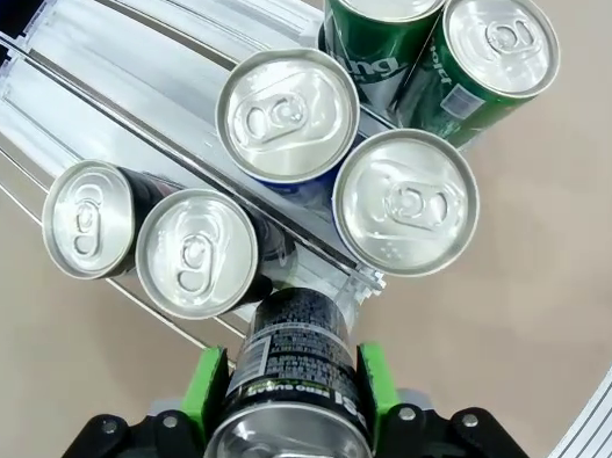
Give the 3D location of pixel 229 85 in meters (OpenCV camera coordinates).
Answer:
(-0.028, -0.053, 0.147)

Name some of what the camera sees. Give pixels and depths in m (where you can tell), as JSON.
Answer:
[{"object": "black beverage can", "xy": [289, 416], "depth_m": 0.099}, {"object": "clear dispenser", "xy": [94, 41]}]

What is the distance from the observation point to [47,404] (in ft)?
0.976

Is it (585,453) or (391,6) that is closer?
(391,6)

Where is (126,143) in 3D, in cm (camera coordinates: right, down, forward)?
(-13.4, -6.5, 28.9)

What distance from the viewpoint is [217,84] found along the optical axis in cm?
28.6

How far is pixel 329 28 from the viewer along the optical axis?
0.181m

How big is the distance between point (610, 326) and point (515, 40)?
0.869 ft

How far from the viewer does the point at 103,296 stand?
0.965 feet

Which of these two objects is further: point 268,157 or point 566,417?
point 566,417

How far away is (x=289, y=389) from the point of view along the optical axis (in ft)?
0.352

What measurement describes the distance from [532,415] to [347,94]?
290mm

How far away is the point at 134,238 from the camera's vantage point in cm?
16.7

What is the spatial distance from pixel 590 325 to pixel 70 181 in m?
0.366

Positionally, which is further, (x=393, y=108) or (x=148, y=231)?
(x=393, y=108)

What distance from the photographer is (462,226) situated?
143 mm

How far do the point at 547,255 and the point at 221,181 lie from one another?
24.6 cm

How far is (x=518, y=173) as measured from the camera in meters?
0.280
